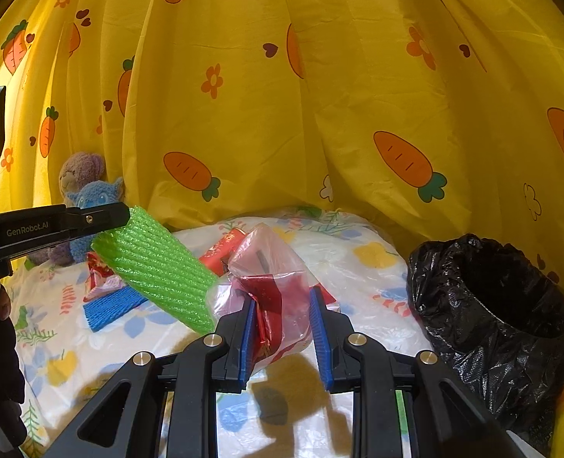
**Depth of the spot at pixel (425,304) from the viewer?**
Approximately 24.7 cm

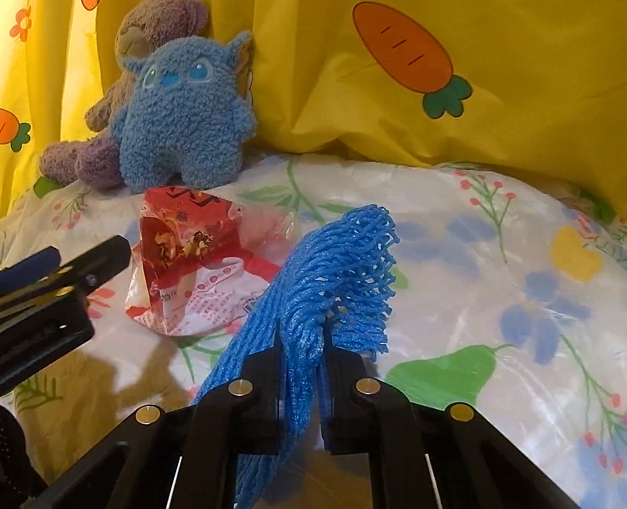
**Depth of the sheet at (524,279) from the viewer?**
Approximately 21.8 cm

